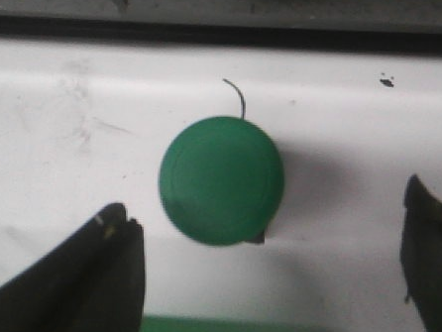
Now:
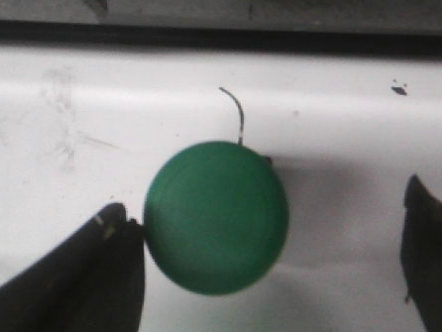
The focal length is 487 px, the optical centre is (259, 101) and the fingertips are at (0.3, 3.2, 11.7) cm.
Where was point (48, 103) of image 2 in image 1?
[67, 92]
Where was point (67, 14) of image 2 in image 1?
[93, 8]
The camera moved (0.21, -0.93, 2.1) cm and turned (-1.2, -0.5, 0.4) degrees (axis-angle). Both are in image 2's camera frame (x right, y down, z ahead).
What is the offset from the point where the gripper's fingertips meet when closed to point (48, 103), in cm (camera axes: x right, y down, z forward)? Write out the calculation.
Same point in image 1: (67, 92)
Lens distortion: small
Without the rotation = (67, 92) rotated by (1.2, 0.5, -0.4) degrees = (72, 83)
Shift in x = 72 − 48 = 24 px
Pixels from centre = 72 − 259 = -187 px
Depth = (focal length × move right − pixels from centre × move ahead) ÷ shift = (487 × 0.21 − (-187) × 2.1) ÷ 24 = (102.27 − (-392.7)) ÷ 24 = 494.97 ÷ 24 = 20.6 cm
Right of the camera = (x − centre x) × depth ÷ focal length = (48 − 259) × 20.6 ÷ 487 = -8.9 cm
Down from the camera = (y − centre y) × depth ÷ focal length = (103 − 101) × 20.6 ÷ 487 = 0.1 cm
From the fingertips = (right, down, depth) − fingertips = (-8.9, 0.1, 20.6) − (0.3, 3.2, 11.7) = (-9.2, -3.1, 8.9) cm
Between the fingers? no
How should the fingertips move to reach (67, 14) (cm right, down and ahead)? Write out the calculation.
Same point in image 1: (93, 8)
Lens distortion: small
Without the rotation = (93, 8) rotated by (1.2, 0.5, -0.4) degrees = (96, -1)
Shift in x = 96 − 67 = 29 px
Pixels from centre = 96 − 259 = -163 px
Depth = (focal length × move right − pixels from centre × move ahead) ÷ shift = (487 × 0.21 − (-163) × 2.1) ÷ 29 = (102.27 − (-342.3)) ÷ 29 = 444.57 ÷ 29 = 15.3 cm
Right of the camera = (x − centre x) × depth ÷ focal length = (67 − 259) × 15.3 ÷ 487 = -6.0 cm
Down from the camera = (y − centre y) × depth ÷ focal length = (14 − 101) × 15.3 ÷ 487 = -2.7 cm
From the fingertips = (right, down, depth) − fingertips = (-6.0, -2.7, 15.3) − (0.3, 3.2, 11.7) = (-6.3, -5.9, 3.6) cm
Between the fingers? no
